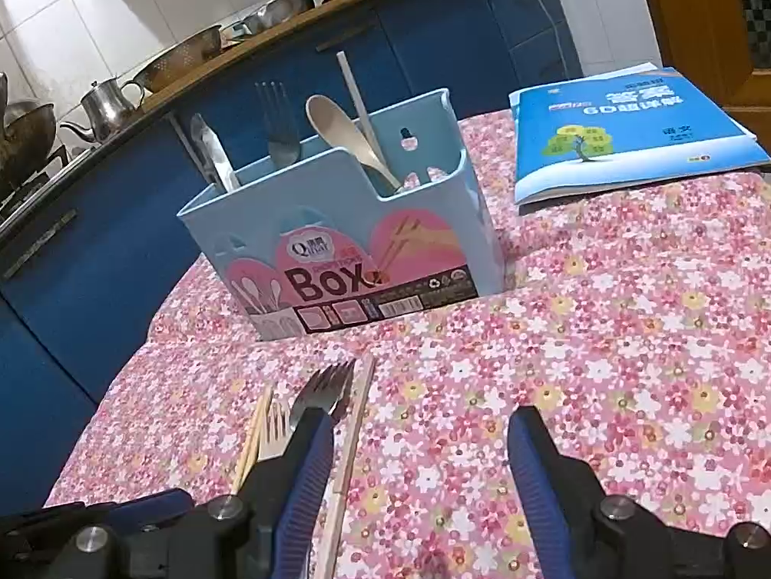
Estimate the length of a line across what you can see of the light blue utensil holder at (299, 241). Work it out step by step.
Physical size ≈ 13.0 cm
Edges: (308, 138), (371, 322)
Size in the image = √((371 − 308)² + (322 − 138)²) = 194 px
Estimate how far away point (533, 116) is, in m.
0.437
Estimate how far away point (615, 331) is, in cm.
21.2
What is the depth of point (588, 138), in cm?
35.7
